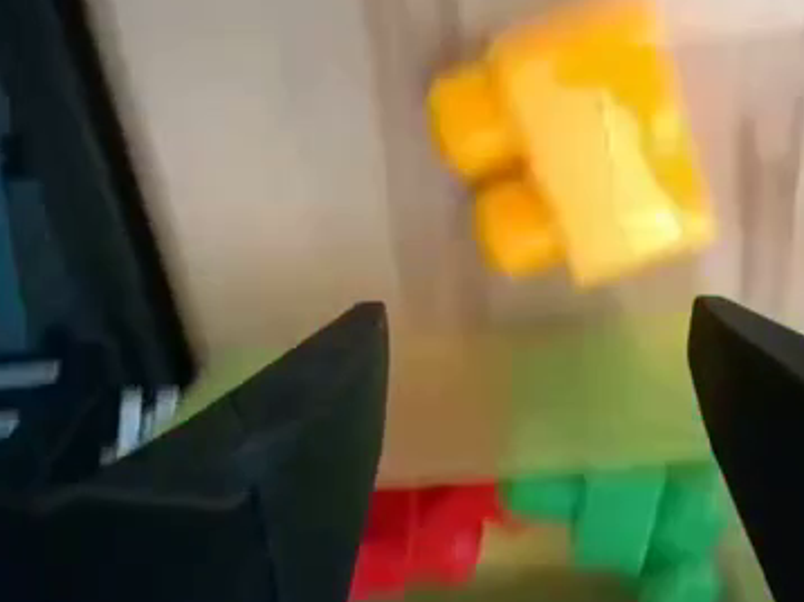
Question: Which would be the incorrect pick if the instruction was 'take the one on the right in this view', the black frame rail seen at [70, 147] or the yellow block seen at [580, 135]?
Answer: the black frame rail

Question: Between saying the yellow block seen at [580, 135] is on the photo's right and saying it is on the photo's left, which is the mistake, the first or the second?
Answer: the second

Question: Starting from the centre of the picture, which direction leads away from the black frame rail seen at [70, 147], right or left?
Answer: right

